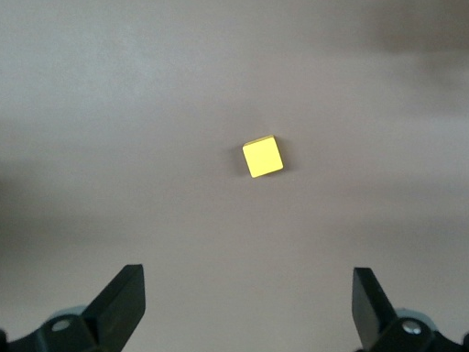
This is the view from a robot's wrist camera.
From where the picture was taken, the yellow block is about 0.527 meters away.
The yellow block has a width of 0.050 meters.
